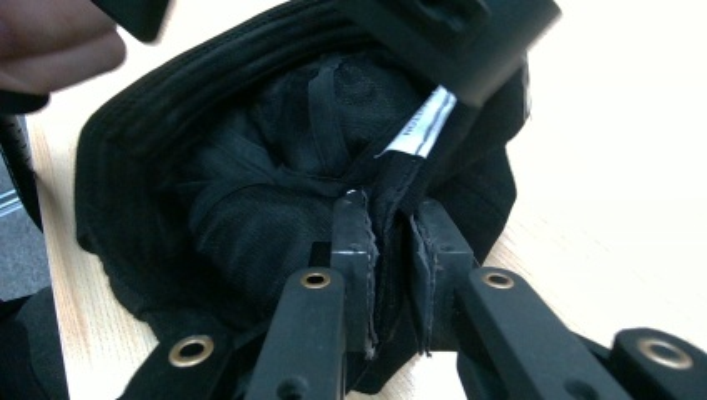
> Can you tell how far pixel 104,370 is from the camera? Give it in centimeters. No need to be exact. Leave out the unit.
14
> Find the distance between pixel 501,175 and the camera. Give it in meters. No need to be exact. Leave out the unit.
0.12
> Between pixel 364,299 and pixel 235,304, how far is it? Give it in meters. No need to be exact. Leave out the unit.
0.07
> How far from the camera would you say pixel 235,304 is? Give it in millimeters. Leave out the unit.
127
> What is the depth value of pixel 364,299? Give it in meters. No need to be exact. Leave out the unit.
0.07
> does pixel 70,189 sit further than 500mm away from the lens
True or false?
False
